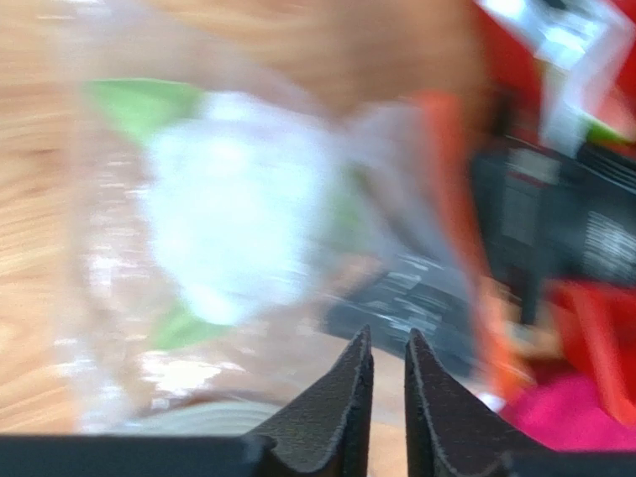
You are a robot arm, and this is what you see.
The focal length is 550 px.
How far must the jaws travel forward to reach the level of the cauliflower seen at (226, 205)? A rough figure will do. 146 mm.
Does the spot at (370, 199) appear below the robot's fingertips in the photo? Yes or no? No.
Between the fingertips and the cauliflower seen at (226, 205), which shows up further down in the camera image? The fingertips.
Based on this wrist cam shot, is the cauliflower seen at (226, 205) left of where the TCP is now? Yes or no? Yes.
